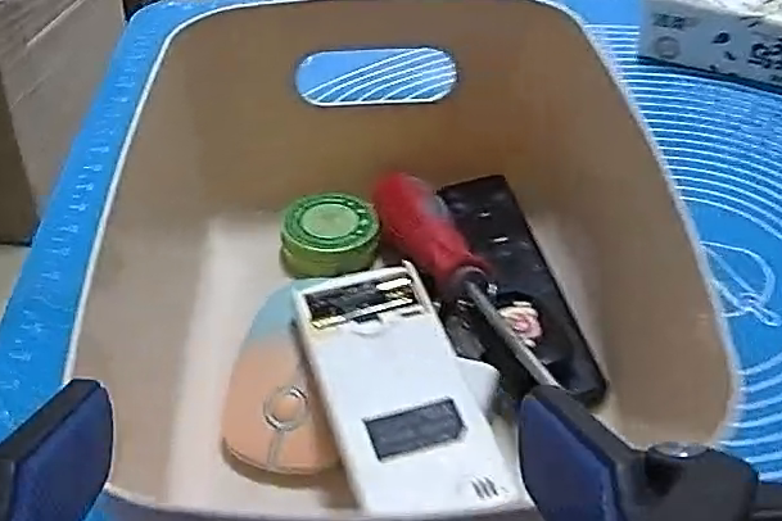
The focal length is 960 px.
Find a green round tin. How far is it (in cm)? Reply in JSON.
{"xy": [328, 229], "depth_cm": 47.5}
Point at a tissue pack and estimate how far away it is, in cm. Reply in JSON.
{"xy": [738, 21], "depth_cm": 58.1}
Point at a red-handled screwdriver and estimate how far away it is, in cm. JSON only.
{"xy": [437, 229], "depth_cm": 44.7}
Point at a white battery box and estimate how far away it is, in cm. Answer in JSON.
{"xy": [398, 393], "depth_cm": 34.8}
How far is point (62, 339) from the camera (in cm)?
44.7
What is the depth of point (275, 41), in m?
0.477
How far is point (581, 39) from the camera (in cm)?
43.3
